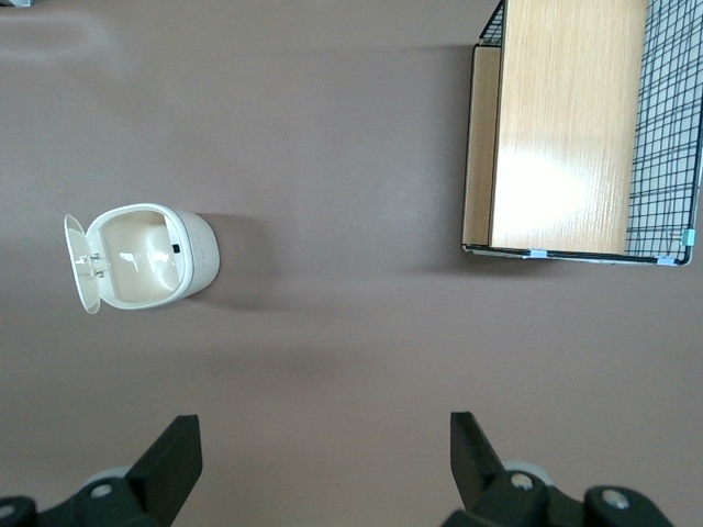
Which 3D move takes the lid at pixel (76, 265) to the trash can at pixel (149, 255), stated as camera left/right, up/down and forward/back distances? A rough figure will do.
right 0.04 m, up 0.01 m and forward 0.10 m

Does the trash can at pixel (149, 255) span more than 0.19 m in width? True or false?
false

